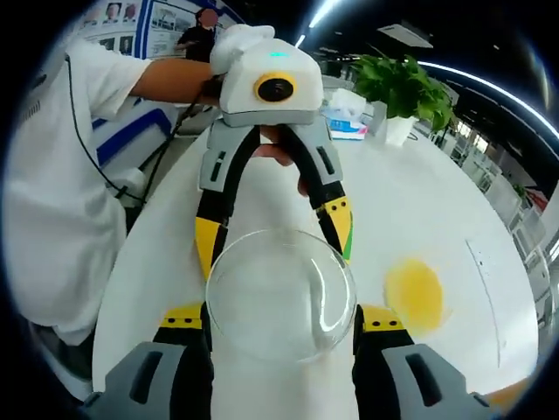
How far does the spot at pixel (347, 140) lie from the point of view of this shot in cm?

45 cm

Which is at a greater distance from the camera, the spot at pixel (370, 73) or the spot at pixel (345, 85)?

The spot at pixel (345, 85)

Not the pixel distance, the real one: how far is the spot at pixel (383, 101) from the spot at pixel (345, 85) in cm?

159 cm

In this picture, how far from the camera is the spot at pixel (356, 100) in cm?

41 cm

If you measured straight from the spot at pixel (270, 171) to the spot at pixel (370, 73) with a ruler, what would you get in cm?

38 cm

